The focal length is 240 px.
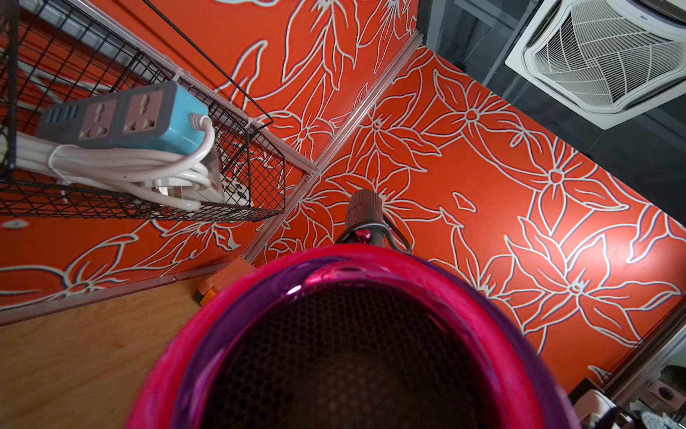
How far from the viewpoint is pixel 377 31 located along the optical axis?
0.683 metres

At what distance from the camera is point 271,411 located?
2.24 inches

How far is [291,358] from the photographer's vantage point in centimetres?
6.3

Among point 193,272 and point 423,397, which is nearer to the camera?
point 423,397

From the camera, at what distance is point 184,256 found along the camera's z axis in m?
0.638

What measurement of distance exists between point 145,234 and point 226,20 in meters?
0.431

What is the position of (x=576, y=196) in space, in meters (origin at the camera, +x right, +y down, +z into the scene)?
(0.641, -0.029, 0.671)

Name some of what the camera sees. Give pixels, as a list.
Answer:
- power strip (126, 115)

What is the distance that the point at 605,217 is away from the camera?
655mm

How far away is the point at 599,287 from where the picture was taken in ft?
2.120

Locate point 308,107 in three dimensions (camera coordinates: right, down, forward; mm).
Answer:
(-104, -250, 640)

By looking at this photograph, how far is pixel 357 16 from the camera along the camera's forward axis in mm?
585

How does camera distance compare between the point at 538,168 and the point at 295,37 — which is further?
the point at 538,168

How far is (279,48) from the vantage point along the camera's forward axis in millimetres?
477

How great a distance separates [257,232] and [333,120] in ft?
1.435

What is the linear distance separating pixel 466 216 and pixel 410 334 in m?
0.734

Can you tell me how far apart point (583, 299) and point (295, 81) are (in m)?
0.920

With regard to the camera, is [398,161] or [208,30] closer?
[208,30]
